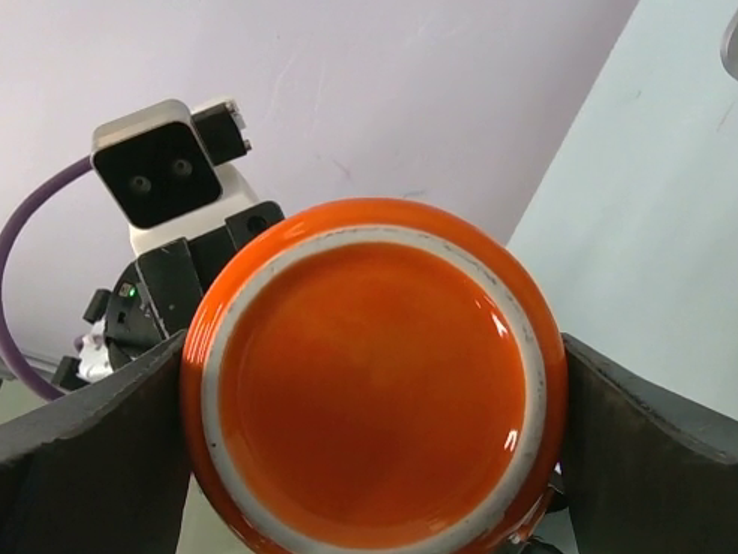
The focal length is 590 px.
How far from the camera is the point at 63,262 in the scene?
0.731m

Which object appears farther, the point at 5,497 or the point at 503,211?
the point at 503,211

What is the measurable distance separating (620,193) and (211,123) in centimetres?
42.8

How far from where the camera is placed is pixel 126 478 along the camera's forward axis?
97 millimetres

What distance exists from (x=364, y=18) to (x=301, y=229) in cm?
64.1

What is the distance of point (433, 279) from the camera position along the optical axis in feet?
0.386

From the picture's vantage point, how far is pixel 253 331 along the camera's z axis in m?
0.119

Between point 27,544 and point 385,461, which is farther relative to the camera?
point 385,461

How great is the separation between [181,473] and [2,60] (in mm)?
697

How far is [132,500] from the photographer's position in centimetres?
9.9

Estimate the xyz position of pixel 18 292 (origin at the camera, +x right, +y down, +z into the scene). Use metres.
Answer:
(-0.443, 0.019, 0.739)

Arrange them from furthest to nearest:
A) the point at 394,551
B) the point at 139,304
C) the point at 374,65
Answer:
the point at 374,65 → the point at 139,304 → the point at 394,551

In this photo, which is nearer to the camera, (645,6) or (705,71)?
(705,71)

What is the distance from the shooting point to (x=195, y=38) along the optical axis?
0.660m

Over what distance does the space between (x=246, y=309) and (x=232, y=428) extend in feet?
0.080

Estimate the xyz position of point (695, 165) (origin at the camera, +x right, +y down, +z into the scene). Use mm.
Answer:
(261, -90, 460)

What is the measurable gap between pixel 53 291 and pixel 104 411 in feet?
2.436

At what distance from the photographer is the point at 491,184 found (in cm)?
77.5

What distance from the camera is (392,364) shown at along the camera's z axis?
120 millimetres

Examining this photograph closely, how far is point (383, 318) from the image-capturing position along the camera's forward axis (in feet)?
0.391

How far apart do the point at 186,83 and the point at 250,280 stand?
63.1cm

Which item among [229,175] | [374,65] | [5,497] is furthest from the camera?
[374,65]

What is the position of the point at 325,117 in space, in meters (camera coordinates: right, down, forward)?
(-0.055, -0.199, 0.721)
